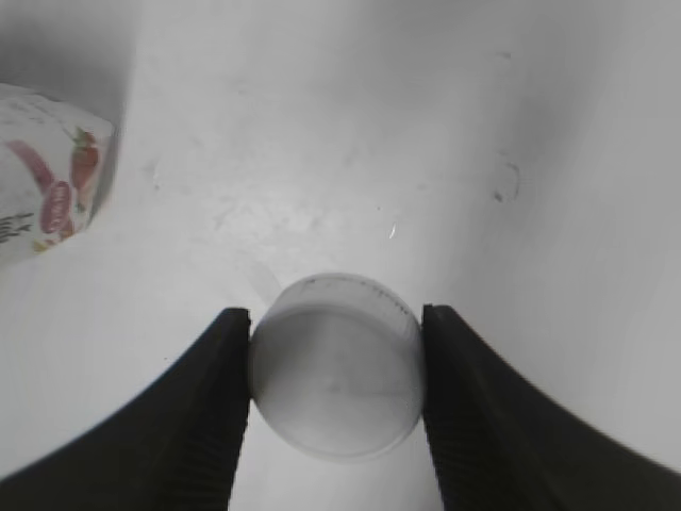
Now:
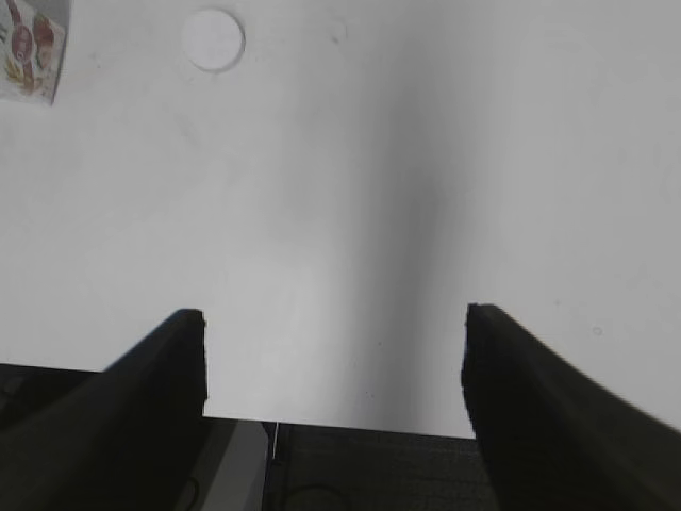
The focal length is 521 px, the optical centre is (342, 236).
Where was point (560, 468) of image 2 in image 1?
on the gripper
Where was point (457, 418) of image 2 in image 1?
out of view
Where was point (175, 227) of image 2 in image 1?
hidden
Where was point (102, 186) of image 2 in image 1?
[156, 338]
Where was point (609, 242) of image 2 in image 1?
out of view
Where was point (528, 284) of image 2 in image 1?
out of view
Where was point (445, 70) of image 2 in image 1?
[644, 265]
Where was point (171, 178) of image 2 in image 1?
hidden
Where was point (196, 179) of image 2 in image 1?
hidden
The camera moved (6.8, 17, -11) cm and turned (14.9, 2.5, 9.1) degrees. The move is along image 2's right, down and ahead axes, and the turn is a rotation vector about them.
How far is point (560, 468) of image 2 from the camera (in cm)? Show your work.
In image 1: it moves with the camera, so can't triangulate
Estimated depth: about 7.6 cm
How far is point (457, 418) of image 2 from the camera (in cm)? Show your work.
In image 1: out of view, so can't triangulate
Estimated depth: about 37.1 cm
